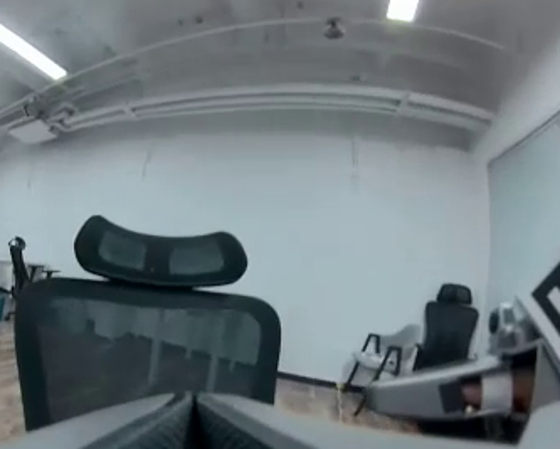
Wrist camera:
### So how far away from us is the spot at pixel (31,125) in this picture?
2.61 m.

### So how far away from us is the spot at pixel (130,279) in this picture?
0.41 m.

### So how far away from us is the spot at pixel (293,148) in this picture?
2.95 m.

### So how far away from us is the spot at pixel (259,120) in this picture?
3.06 m.

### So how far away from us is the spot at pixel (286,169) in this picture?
2.90 m.

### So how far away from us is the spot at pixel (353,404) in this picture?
2.02 m.

